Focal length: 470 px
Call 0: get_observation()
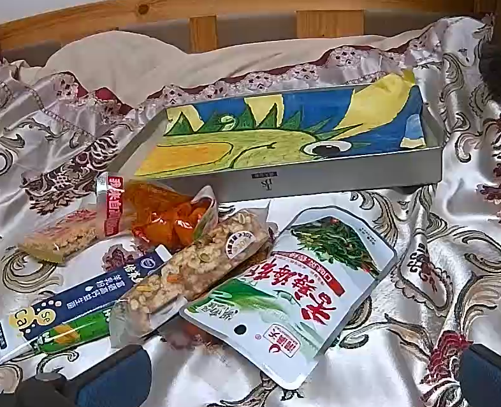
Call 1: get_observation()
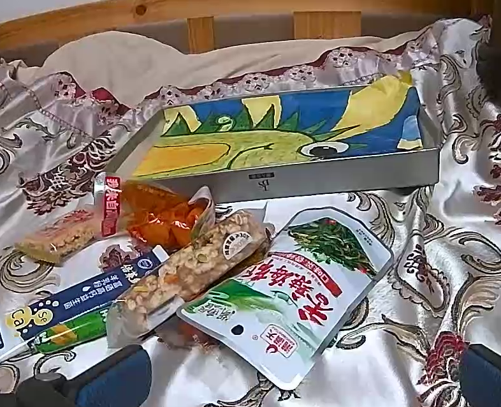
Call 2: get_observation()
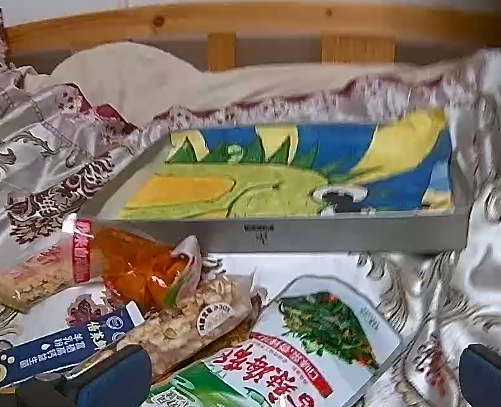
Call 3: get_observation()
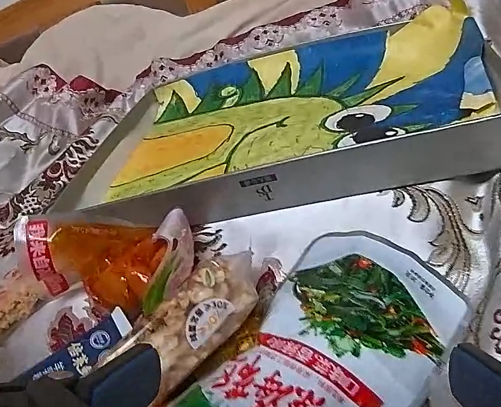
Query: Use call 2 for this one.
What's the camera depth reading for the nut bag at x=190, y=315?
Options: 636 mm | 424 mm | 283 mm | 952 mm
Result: 283 mm
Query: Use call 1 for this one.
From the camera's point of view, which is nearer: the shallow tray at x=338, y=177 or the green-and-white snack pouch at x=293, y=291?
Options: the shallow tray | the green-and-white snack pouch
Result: the green-and-white snack pouch
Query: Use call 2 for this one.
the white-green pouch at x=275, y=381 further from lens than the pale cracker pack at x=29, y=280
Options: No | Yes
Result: No
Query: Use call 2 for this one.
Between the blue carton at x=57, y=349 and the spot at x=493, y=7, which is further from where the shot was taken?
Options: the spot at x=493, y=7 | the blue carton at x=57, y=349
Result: the spot at x=493, y=7
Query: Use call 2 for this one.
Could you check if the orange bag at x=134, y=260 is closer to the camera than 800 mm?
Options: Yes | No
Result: Yes
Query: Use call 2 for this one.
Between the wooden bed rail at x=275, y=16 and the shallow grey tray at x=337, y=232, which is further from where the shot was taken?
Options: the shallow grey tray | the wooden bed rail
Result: the wooden bed rail
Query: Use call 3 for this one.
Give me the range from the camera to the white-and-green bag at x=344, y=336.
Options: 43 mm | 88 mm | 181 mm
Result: 181 mm
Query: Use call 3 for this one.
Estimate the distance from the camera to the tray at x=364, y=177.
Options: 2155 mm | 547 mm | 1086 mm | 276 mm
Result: 276 mm
